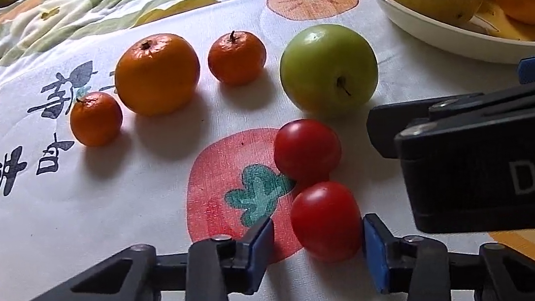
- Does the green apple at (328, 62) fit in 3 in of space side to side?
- yes
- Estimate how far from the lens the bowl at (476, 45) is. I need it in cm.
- ~21.9 cm
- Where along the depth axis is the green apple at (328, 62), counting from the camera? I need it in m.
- ~0.189 m
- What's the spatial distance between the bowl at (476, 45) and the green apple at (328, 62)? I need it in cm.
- ~10.5 cm
